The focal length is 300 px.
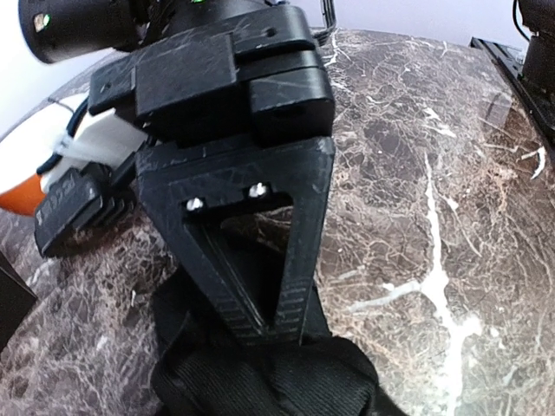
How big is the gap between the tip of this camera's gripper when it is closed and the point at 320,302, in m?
0.037

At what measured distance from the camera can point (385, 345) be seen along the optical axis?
109mm

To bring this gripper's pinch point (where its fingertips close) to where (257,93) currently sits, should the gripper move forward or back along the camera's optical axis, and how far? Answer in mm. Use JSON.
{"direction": "back", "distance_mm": 26}

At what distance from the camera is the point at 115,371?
11.1cm

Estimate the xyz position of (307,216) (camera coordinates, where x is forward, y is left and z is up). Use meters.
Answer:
(0.088, -0.011, -0.002)

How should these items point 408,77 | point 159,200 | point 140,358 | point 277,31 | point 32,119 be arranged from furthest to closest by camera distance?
point 408,77 > point 32,119 > point 140,358 > point 159,200 > point 277,31

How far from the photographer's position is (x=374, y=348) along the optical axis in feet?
0.356

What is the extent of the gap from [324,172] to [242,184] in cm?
2.4

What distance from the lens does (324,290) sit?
0.130 m

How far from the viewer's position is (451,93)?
0.780 ft

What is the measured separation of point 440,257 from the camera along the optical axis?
0.131 meters

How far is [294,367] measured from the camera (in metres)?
0.074

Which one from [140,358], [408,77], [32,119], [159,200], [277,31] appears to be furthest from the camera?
[408,77]

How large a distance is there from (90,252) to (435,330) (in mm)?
192

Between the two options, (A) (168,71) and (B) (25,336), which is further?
(B) (25,336)

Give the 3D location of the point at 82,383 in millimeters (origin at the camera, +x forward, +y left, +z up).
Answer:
(106, 90, -84)

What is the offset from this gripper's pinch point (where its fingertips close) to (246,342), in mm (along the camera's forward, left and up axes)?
(4, 11, 7)

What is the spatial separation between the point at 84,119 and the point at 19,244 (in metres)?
0.151

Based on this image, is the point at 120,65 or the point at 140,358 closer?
the point at 120,65

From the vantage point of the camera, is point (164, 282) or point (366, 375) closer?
point (366, 375)

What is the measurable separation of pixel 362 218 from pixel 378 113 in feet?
0.366

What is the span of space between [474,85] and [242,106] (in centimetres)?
30.6

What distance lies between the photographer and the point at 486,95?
233mm

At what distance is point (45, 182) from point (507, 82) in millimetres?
438

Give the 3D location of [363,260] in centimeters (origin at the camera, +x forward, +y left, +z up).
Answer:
(13.7, -4.5, -2.5)

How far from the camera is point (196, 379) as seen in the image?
0.071m

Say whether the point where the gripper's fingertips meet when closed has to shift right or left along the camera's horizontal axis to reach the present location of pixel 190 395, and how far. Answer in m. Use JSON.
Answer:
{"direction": "left", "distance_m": 0.024}
